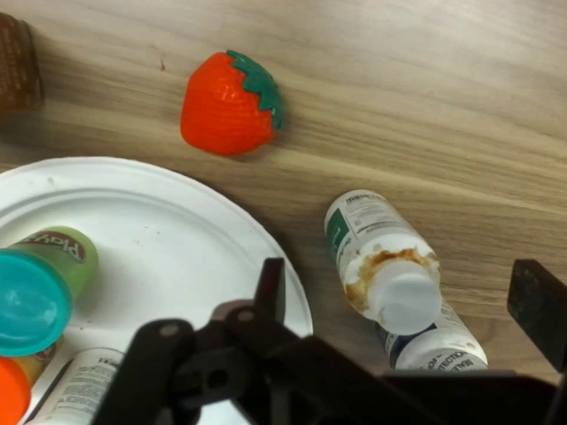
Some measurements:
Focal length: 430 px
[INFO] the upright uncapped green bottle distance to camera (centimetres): upright uncapped green bottle not visible
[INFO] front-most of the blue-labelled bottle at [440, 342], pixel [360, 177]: blue-labelled bottle at [440, 342]
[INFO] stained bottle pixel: [384, 257]
